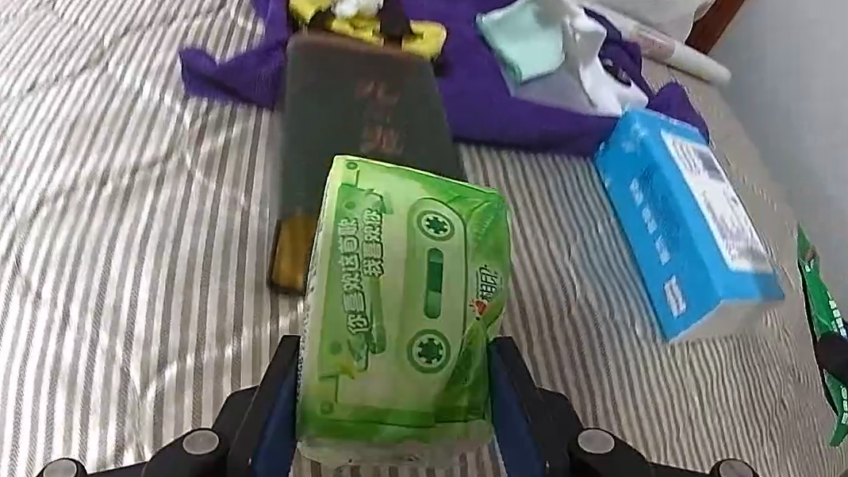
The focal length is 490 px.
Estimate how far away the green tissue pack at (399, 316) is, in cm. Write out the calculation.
True size ≈ 4.4 cm
Opposite edges: (308, 306), (497, 328)
Size in pixels = √((497 − 308)² + (328 − 306)²) = 190 px
Depth = focal length × true size ÷ size in pixels = 490 × 4.4 ÷ 190 = 11.3 cm
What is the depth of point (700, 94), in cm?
54.9
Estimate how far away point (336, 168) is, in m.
0.13
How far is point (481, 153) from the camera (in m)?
0.32
